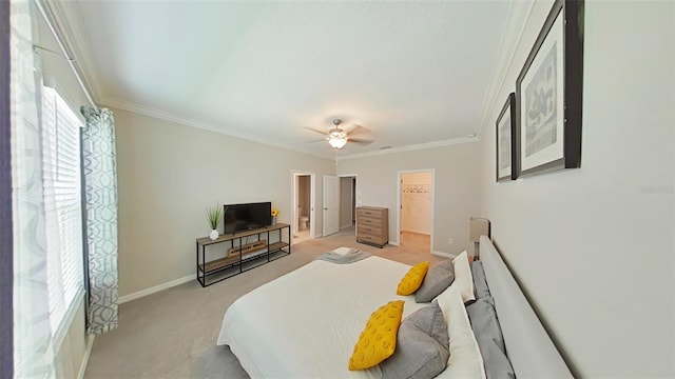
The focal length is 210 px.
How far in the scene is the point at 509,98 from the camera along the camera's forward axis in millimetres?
1454

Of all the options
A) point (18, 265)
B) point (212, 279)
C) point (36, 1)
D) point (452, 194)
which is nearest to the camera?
point (18, 265)

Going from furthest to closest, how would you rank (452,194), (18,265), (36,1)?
(452,194), (36,1), (18,265)

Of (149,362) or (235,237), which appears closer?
(149,362)

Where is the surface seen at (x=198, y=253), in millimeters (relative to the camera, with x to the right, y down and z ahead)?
(-2118, 974, 3160)

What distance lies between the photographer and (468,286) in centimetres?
158

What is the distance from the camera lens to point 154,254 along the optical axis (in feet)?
9.23

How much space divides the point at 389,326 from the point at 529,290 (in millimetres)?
760

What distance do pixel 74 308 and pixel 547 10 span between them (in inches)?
132

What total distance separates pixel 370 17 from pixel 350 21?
0.40ft

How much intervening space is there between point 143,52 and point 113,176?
1.25 metres

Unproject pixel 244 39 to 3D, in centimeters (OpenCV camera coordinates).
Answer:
(-65, -105, 144)

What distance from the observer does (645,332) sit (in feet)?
1.39

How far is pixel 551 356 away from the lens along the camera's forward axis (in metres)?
0.69

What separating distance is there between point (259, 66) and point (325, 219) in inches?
177

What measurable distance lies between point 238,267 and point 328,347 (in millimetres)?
2817

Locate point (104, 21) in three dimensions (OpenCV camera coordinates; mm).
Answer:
(-1453, -1051, 1293)

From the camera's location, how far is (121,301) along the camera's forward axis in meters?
2.51

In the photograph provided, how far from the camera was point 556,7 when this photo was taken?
780 mm

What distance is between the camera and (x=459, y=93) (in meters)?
2.19

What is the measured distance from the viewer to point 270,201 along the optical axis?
4.34 metres

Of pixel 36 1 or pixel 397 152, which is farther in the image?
pixel 397 152

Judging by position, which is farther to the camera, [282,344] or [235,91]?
[235,91]
